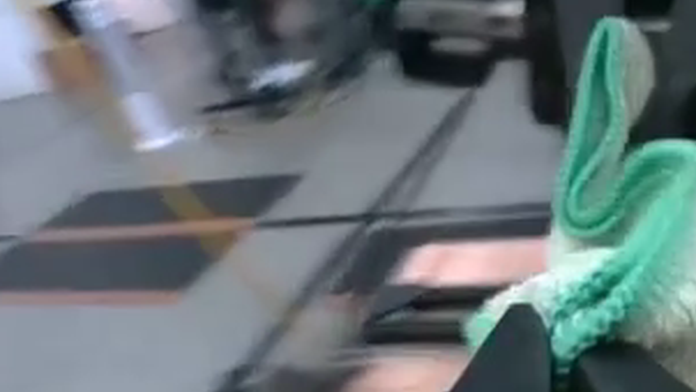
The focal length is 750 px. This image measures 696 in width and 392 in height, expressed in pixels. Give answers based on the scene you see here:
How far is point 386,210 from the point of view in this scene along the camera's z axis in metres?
2.979

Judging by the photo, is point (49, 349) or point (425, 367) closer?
point (425, 367)

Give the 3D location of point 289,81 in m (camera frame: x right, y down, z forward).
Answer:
(-0.328, -0.677, 4.592)

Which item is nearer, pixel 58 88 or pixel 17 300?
pixel 17 300

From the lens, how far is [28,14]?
17.879 feet

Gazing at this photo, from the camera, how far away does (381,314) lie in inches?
29.47

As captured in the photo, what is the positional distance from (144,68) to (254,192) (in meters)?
1.615

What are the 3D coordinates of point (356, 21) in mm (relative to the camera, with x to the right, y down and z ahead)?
(69, -1121, 4906)

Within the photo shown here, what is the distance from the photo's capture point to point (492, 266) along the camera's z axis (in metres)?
0.779

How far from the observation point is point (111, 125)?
536.7 cm

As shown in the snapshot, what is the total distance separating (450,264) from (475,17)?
1.955ft

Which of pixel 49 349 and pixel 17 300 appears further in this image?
pixel 17 300

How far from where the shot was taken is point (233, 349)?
8.067ft

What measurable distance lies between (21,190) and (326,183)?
2202 mm

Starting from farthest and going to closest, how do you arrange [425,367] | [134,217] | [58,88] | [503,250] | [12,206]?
1. [58,88]
2. [12,206]
3. [134,217]
4. [503,250]
5. [425,367]

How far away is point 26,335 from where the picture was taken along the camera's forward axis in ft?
9.980

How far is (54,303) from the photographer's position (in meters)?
3.218

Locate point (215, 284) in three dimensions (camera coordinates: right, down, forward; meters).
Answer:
(-0.477, 0.331, 2.896)

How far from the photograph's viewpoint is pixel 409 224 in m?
2.813

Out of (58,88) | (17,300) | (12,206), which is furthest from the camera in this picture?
(58,88)

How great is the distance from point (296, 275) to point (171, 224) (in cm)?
101.4

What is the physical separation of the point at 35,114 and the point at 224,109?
184.2 centimetres

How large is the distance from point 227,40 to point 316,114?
792 millimetres
